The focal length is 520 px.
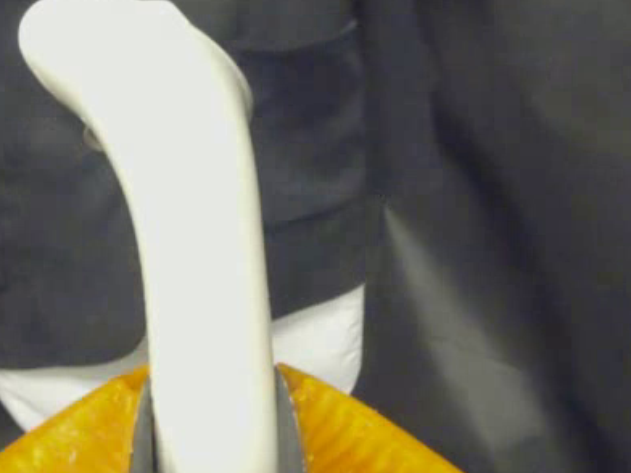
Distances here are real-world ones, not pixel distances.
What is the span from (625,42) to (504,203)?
0.29 metres

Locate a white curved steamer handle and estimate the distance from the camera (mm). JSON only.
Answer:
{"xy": [187, 221], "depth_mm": 120}

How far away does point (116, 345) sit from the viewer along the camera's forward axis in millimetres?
339

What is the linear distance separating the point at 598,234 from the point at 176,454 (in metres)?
0.54

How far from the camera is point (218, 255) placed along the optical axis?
12.1cm

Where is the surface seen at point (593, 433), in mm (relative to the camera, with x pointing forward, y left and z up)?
(638, -427, -350)

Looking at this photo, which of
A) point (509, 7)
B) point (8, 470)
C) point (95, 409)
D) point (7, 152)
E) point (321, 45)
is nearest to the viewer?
point (8, 470)

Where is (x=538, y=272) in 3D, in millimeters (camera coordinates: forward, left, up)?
(631, -291, -62)

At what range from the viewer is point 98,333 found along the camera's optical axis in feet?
1.09

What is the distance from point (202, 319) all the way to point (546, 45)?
0.50m

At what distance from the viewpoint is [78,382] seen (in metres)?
0.35

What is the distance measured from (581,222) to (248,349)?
0.52 meters

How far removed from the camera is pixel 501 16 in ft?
1.60

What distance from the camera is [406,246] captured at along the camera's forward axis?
35.21 inches

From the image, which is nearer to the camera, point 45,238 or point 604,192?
point 45,238

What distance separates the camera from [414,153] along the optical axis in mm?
389

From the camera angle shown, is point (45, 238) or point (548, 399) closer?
point (45, 238)

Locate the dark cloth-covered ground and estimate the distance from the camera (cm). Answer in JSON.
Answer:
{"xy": [565, 414], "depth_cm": 68.3}

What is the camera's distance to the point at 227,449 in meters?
0.11
